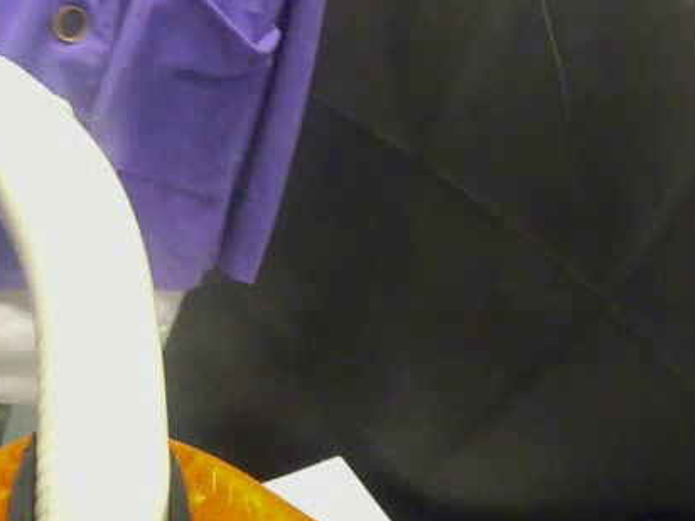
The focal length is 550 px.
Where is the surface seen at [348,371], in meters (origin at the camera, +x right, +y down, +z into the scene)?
(0.009, 0.162, 0.711)

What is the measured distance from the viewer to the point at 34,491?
0.097 m

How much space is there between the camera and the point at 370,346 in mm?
691

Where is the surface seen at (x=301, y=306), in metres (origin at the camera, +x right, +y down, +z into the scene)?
(-0.062, 0.071, 0.765)

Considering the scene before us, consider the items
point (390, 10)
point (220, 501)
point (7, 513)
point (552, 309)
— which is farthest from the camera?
point (390, 10)

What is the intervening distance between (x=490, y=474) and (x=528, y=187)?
1.145ft

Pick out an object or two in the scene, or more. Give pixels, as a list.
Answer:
- black cloth wall (608, 90)
- white steamer (86, 376)

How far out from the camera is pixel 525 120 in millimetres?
558

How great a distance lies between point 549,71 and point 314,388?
530 millimetres

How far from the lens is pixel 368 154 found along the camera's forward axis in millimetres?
693

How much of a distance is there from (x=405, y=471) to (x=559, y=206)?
384mm

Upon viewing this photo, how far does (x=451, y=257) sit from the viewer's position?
2.047 feet

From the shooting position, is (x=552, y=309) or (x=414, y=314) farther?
(x=414, y=314)

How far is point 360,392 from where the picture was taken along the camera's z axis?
698 mm

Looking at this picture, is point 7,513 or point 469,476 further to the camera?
point 469,476

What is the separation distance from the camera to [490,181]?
591mm

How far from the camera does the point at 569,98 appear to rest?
0.522 metres

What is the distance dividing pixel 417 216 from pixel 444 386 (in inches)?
8.78
